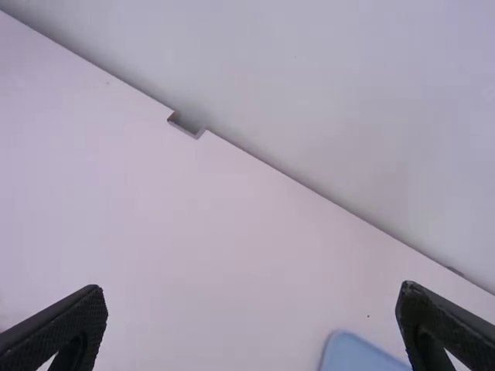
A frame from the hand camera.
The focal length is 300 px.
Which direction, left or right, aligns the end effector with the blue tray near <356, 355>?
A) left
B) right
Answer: B
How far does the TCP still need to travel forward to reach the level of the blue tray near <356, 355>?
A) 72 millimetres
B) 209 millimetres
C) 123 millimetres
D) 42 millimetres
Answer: B
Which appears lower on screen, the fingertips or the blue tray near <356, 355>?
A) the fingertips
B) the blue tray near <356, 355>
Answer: B
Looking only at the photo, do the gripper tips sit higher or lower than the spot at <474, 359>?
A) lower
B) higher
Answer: B
